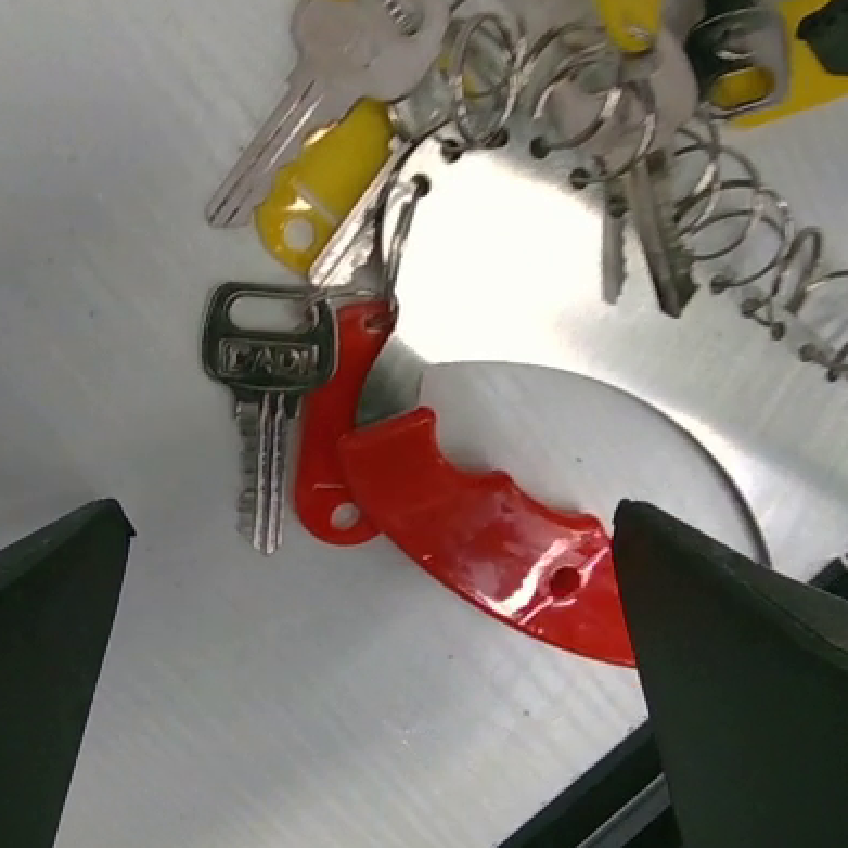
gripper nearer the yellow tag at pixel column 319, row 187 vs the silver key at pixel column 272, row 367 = the silver key
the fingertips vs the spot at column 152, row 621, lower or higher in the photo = higher
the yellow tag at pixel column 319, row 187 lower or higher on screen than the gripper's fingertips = higher
